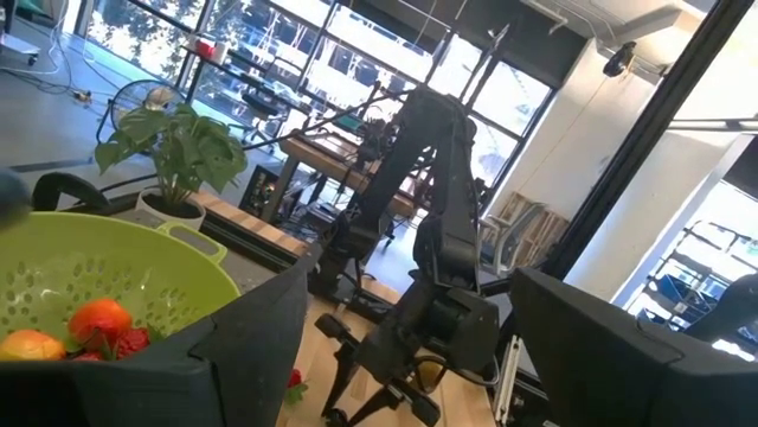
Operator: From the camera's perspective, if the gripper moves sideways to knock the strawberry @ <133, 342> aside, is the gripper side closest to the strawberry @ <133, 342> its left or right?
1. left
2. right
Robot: 1
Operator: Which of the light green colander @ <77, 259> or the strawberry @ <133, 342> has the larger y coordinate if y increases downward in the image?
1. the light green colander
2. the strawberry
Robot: 2
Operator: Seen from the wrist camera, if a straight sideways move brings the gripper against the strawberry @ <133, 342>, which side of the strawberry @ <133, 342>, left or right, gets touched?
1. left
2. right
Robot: 2
